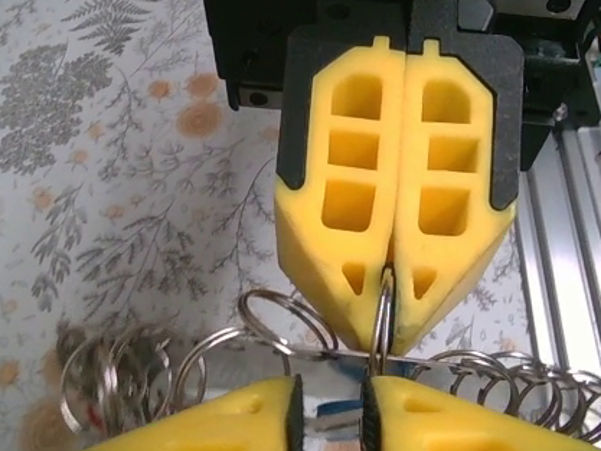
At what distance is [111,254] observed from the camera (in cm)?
42.9

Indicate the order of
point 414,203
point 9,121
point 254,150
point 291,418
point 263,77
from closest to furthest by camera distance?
point 291,418 < point 414,203 < point 263,77 < point 254,150 < point 9,121

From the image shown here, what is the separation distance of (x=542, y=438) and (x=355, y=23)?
0.096m

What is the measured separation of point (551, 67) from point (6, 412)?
0.384 meters

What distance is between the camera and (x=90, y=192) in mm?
458

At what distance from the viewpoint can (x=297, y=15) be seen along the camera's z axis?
0.467ft

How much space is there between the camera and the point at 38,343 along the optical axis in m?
0.399

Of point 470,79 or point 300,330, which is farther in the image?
point 300,330

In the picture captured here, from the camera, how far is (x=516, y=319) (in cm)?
37.8

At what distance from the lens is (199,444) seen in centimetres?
7.3

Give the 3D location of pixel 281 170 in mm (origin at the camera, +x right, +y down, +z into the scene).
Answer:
(-4, -11, 117)

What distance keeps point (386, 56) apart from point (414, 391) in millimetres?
73

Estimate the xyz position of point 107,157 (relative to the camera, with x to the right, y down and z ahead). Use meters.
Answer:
(-0.162, -0.057, 0.475)

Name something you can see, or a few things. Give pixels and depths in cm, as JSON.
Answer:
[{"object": "table", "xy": [30, 67], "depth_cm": 53.6}]

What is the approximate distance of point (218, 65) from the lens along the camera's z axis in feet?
0.529

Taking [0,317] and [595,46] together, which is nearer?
[0,317]

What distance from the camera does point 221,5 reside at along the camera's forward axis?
0.143 metres

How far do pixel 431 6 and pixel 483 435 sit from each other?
3.73 inches
